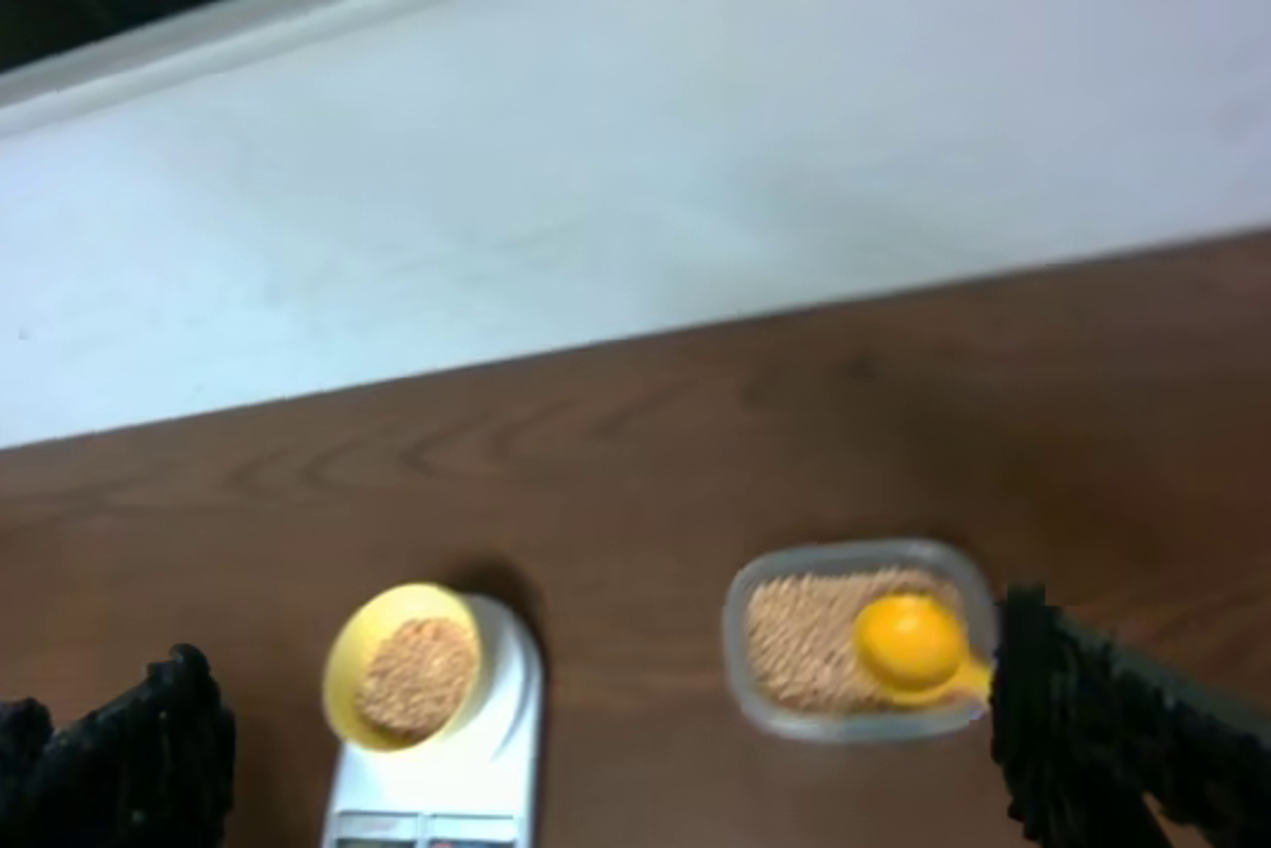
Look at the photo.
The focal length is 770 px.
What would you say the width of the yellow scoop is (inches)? 2.6 inches
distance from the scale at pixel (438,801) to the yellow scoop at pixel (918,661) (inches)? 13.3 inches
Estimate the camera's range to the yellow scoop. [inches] 18.6 inches
